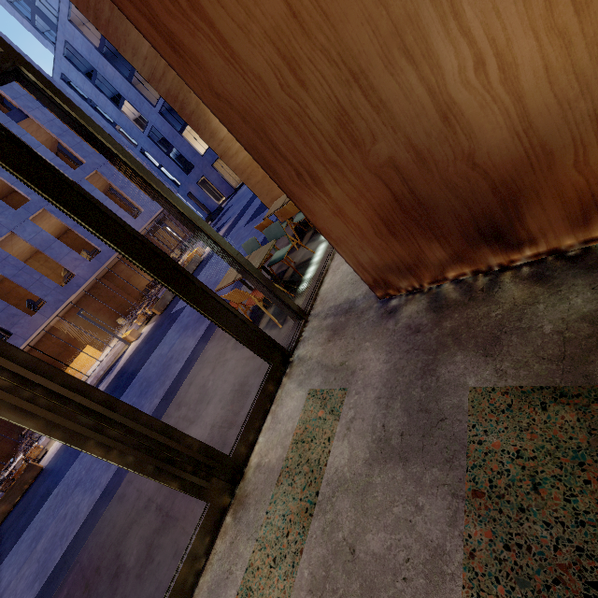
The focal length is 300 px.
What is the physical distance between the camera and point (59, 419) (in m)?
2.04

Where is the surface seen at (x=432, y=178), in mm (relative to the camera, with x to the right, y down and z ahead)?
(890, -802, 1998)

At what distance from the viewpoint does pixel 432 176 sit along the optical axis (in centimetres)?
198

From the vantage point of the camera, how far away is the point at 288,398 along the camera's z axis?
3.14 metres

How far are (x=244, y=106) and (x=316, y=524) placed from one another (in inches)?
115

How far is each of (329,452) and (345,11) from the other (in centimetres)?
279

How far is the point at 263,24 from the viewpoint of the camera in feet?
5.49

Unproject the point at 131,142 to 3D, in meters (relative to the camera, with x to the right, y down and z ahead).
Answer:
(-19.74, -18.42, 35.19)

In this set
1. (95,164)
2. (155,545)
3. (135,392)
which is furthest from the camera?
(95,164)

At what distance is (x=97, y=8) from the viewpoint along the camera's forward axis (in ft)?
18.7

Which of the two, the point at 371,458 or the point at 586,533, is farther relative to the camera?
the point at 371,458

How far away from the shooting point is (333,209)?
8.09 ft

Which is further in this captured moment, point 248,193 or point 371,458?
point 248,193

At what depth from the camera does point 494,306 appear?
2.17m

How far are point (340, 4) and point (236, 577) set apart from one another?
12.1 ft

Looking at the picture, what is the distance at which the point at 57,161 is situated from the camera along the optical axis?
17281mm

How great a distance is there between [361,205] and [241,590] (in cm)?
295

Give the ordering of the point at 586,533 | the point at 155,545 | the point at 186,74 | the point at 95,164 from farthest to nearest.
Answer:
the point at 95,164 > the point at 155,545 > the point at 186,74 > the point at 586,533

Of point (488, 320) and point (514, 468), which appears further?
point (488, 320)

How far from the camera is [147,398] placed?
7906 mm

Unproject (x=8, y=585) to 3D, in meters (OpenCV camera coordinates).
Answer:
(-6.09, 6.01, 6.28)

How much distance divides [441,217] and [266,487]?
2.61 m

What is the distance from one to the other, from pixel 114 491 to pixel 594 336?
7.33 m
